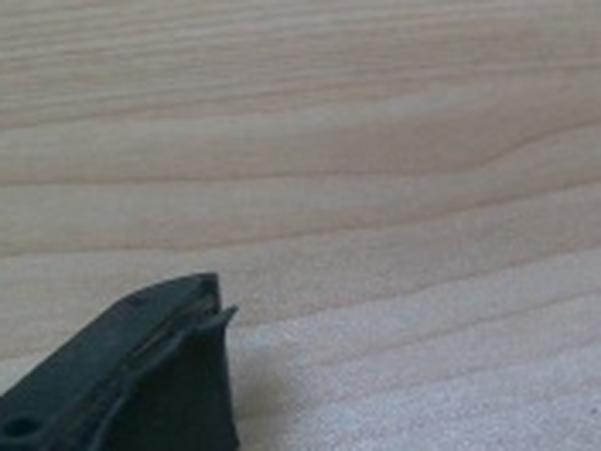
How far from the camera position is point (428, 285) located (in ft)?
0.353

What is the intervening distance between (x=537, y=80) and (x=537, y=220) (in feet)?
0.092

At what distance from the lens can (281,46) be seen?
135 millimetres

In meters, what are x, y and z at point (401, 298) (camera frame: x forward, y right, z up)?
(0.107, 0.015, -0.011)

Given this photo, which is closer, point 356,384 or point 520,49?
point 356,384

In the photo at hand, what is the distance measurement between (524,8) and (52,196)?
86 millimetres

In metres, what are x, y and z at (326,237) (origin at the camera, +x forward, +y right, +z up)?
(0.114, 0.004, -0.002)

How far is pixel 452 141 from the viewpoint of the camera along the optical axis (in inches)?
4.71

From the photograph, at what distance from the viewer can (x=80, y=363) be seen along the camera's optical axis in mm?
74

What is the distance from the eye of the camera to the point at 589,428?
0.305 feet

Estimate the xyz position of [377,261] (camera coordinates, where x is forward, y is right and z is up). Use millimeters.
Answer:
(111, 12, -5)

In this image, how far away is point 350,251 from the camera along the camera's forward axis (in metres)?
0.112

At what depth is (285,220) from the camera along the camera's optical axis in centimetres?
11.7

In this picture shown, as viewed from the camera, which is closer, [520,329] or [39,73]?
[520,329]

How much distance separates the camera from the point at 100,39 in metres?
0.142

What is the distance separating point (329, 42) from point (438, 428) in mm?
71

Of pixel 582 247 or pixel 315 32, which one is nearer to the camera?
pixel 582 247

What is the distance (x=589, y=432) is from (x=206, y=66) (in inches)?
3.46

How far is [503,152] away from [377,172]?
0.021 metres

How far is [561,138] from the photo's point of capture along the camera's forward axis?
11.7cm

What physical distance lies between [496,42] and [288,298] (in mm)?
59
